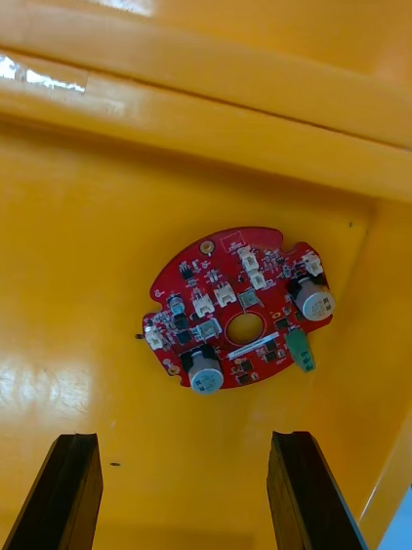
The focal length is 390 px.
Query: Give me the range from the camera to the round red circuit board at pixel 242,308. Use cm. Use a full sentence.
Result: From the viewpoint of this photo, the round red circuit board at pixel 242,308 is 18.6 centimeters away.
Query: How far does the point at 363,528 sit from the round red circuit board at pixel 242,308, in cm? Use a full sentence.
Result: The distance of the round red circuit board at pixel 242,308 from the point at 363,528 is about 10.7 centimeters.
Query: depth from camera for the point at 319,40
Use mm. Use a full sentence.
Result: Seen from the camera, the point at 319,40 lies at a depth of 159 millimeters.
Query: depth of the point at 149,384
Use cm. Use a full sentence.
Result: The camera is separated from the point at 149,384 by 20.8 centimeters.
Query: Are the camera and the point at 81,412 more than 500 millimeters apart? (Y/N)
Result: N
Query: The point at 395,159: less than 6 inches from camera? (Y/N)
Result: Y
